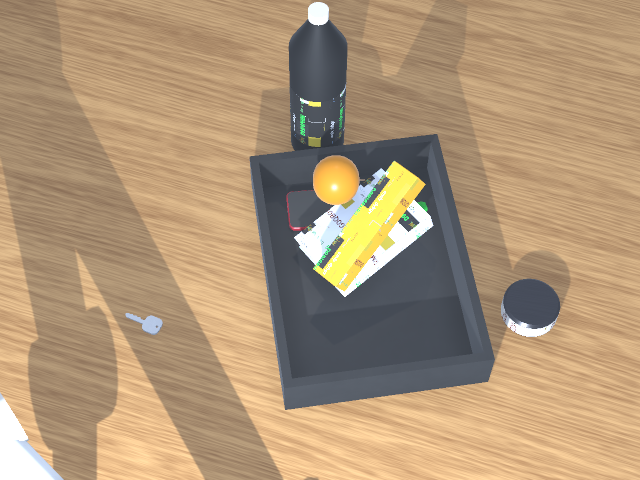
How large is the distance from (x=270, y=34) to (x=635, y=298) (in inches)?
30.57

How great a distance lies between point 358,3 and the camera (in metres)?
2.101

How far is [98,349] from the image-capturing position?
173.6cm

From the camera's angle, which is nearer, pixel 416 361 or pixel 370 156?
pixel 416 361

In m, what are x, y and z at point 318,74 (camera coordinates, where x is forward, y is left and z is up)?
(1.731, 0.002, 0.245)

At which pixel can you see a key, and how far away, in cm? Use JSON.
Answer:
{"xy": [147, 323], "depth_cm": 175.5}

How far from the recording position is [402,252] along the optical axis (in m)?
1.824

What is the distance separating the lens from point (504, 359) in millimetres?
1731

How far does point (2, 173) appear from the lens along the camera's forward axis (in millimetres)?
1902

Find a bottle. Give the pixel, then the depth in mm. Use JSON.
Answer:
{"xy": [317, 82], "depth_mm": 1747}

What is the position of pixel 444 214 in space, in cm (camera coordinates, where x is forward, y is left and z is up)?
(181.3, -19.3, 4.0)

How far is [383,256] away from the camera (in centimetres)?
175.6

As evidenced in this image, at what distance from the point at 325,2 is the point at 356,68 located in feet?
0.531

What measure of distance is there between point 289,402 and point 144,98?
623 millimetres

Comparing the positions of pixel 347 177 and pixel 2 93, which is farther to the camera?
pixel 2 93

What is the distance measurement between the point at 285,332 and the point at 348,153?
1.001 ft

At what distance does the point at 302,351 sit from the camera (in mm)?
1733

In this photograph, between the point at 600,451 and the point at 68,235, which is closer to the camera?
the point at 600,451

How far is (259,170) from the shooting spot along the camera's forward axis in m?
1.816
